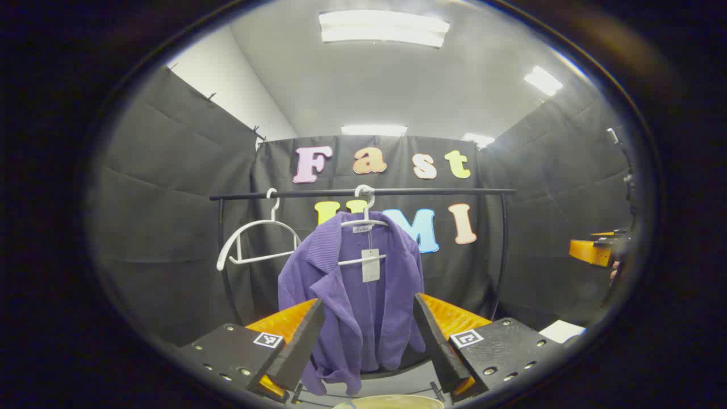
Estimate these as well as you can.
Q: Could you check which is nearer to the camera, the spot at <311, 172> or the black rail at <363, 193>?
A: the black rail at <363, 193>
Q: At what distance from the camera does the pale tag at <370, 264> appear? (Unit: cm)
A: 44.2 cm
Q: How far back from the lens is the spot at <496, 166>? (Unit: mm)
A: 953 mm
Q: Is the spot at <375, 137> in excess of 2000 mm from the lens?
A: nope
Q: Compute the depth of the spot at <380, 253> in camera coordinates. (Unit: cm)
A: 46.5 cm
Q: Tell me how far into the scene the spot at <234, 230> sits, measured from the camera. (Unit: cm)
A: 88.7 cm
